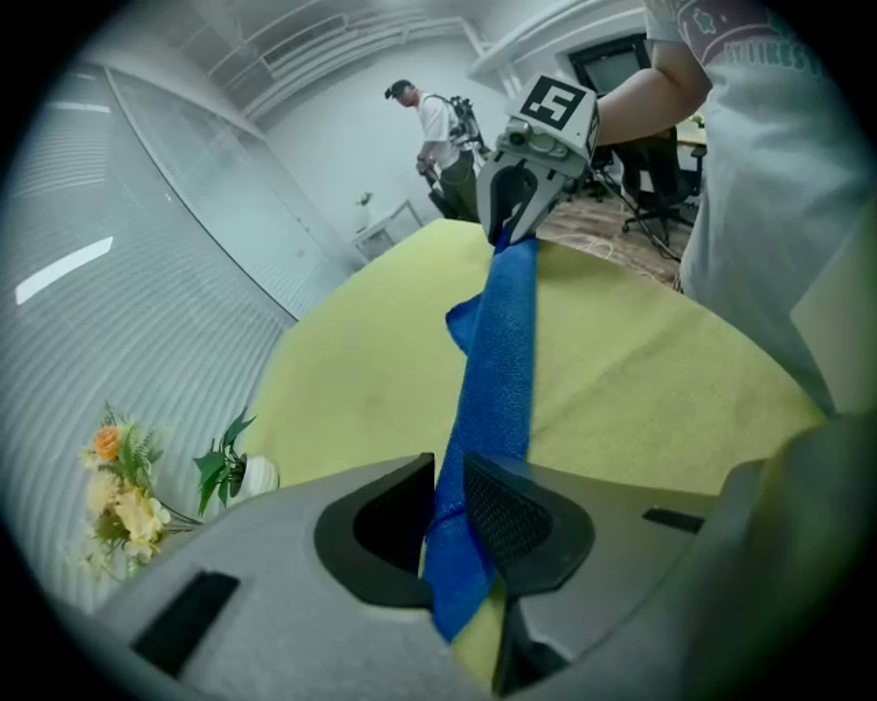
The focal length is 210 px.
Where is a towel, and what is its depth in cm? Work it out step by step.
Pixel: (492, 368)
Edges: (452, 432), (529, 439)
Size in the image = sqrt((529 - 452)^2 + (439 - 432)^2) = 77 px
Physical size ≈ 4.3 cm
Depth = focal length * physical size / size in the image = 210 * 4.3 / 77 = 11.7 cm
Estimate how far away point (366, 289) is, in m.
0.403
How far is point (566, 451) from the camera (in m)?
0.093
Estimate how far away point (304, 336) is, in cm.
41.8
